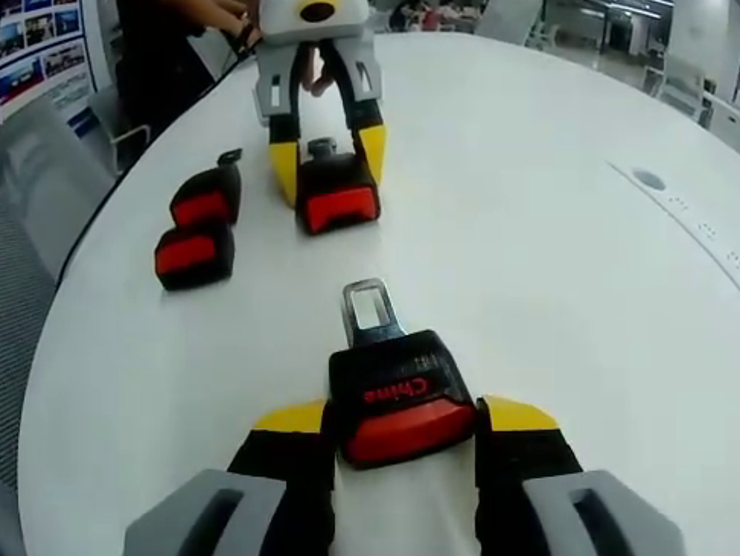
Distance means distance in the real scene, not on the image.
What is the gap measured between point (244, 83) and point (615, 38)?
5821mm

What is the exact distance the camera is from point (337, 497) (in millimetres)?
98

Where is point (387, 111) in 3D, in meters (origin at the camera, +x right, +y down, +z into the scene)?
(0.019, -0.210, 0.370)

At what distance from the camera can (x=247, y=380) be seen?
0.135 m

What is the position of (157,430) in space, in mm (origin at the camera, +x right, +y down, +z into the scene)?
(-101, 72, 115)

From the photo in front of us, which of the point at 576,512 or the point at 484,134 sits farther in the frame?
the point at 484,134

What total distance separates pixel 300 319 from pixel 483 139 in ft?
0.849

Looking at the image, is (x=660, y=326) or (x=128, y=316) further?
(x=128, y=316)

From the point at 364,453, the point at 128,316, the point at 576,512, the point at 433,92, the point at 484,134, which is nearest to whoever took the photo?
the point at 576,512

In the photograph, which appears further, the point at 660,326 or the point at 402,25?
the point at 402,25

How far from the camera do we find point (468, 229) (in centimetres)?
19.4

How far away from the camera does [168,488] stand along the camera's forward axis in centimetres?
9.6

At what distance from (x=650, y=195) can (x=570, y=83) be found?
481 mm

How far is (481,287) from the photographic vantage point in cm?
16.1

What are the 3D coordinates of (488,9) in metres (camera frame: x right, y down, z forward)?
(0.584, -1.394, 1.162)

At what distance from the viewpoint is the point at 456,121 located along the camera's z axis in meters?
0.335

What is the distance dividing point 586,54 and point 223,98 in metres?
5.765

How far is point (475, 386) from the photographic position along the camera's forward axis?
0.124 metres

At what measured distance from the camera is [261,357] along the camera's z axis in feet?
0.469

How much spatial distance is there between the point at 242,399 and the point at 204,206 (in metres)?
0.143

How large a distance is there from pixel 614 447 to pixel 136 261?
31.7 centimetres

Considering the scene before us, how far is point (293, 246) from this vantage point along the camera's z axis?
19.7 centimetres

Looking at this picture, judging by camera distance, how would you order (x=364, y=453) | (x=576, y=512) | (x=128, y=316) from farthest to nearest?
(x=128, y=316) > (x=364, y=453) > (x=576, y=512)
